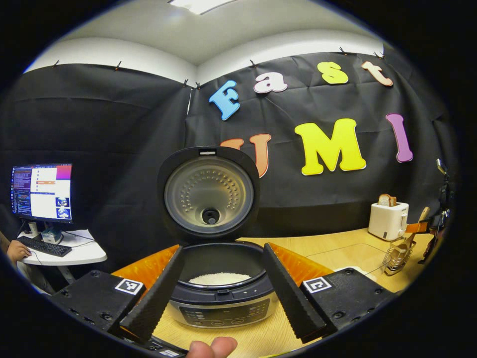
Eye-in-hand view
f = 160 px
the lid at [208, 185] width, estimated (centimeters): 20.2
